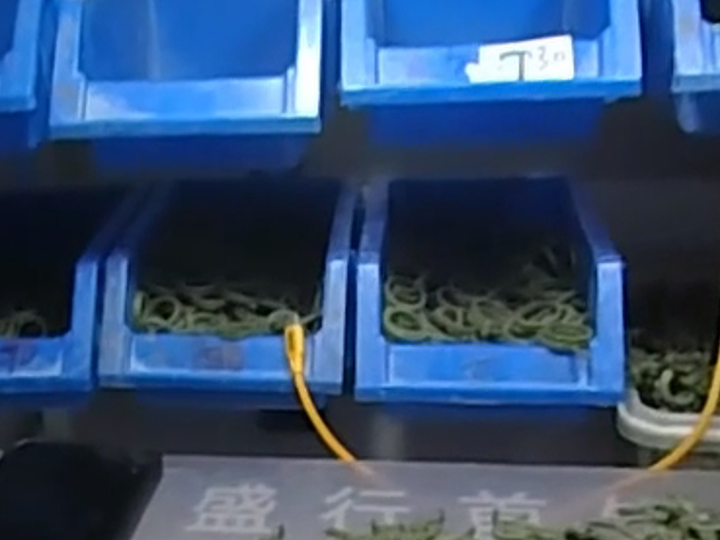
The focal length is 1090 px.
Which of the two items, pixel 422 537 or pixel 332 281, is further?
pixel 332 281

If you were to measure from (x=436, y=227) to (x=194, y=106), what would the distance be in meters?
0.19

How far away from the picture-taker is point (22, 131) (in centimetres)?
50.2

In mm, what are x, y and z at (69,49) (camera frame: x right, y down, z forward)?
(-132, -101, 491)

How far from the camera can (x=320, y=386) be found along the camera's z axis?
521 millimetres

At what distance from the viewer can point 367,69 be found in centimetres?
47.0

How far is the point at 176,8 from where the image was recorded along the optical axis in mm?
628

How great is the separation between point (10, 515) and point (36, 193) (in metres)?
0.28

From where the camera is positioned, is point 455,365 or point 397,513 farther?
point 455,365

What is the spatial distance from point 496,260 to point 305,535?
0.686ft

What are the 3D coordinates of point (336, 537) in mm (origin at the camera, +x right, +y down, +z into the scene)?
(-10, 110, 449)

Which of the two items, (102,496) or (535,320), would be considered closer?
(102,496)

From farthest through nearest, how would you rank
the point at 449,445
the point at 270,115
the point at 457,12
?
the point at 449,445 → the point at 457,12 → the point at 270,115

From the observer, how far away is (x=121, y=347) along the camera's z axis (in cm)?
52.6

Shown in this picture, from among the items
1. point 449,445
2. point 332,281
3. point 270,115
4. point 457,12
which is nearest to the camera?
point 270,115

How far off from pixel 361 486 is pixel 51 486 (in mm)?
139

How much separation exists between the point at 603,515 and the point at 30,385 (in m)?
0.27

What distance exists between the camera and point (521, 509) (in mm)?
470

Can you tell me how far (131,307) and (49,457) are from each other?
0.09 m

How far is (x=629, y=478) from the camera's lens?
0.50m

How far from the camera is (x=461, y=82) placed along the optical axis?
467mm

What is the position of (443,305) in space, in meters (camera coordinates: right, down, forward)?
(0.041, 0.018, 0.551)

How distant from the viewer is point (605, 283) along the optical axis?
521 mm
